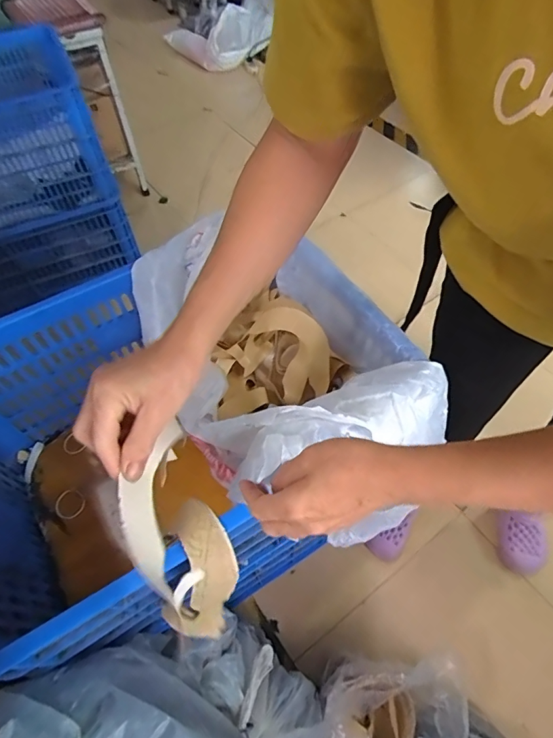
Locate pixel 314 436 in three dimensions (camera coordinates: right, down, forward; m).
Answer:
(0.040, 0.073, 0.457)

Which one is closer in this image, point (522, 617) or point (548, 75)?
point (548, 75)

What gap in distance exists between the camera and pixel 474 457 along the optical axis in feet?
0.849

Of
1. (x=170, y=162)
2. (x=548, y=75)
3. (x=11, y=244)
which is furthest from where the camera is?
(x=170, y=162)

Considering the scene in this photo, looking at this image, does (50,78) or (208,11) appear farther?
(208,11)

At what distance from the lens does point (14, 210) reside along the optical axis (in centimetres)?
111.0

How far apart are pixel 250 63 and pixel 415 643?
2479 mm

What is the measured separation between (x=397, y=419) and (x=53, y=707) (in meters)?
0.462

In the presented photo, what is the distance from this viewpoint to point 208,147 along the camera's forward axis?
1739mm

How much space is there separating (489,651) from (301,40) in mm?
1054

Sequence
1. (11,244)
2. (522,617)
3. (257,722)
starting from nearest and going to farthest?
(257,722) → (522,617) → (11,244)

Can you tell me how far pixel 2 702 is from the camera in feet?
1.420

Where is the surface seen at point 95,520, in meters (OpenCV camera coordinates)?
(-0.293, 0.245, 0.694)

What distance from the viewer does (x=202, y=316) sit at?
1.117 feet

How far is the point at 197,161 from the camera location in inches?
67.03

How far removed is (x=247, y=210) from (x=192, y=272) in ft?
0.973

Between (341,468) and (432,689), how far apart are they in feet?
2.063

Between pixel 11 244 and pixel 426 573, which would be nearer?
pixel 426 573

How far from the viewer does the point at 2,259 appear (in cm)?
117.6

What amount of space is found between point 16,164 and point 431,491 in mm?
1196

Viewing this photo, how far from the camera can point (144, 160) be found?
1.555 metres

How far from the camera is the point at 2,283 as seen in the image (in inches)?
48.44

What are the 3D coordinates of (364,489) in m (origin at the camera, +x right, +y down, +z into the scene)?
(0.060, 0.082, 0.293)
